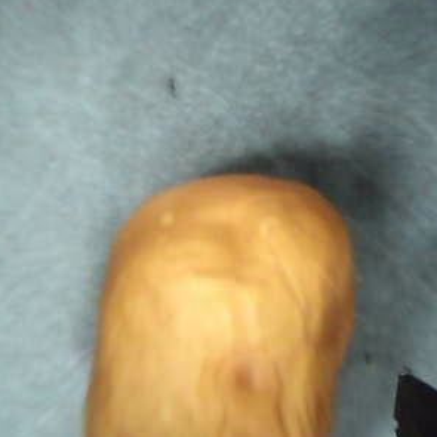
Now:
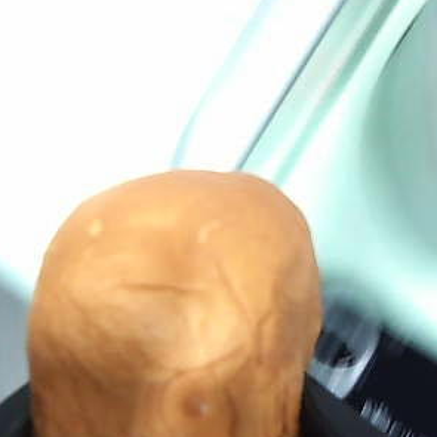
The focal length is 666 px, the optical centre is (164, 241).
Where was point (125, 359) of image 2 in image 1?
moved
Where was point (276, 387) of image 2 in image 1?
moved
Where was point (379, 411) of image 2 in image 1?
out of view
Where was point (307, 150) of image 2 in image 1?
out of view
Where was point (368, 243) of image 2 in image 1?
out of view
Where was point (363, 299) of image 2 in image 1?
out of view
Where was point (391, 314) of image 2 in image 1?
out of view
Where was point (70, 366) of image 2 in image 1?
moved
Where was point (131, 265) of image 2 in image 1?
moved
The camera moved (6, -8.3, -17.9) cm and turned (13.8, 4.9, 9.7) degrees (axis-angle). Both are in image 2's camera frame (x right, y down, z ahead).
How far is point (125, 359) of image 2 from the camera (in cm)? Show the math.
Match in image 1: it moved, so can't triangulate
Depth by eye ≈ 9.5 cm
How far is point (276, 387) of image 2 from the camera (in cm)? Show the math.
Match in image 1: it moved, so can't triangulate
Depth by eye ≈ 9.7 cm
